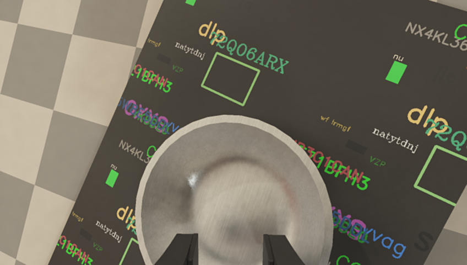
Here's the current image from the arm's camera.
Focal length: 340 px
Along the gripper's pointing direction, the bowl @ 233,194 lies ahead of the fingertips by 0.019 m.
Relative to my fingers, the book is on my right.
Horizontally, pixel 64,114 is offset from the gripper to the left.
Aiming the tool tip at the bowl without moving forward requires 0.001 m to the right and 0.017 m up.
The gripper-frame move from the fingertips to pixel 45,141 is 0.117 m to the left, 0.029 m up and 0.082 m forward.
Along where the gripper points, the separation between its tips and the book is 0.021 m.
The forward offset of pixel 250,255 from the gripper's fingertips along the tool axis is 0.010 m.
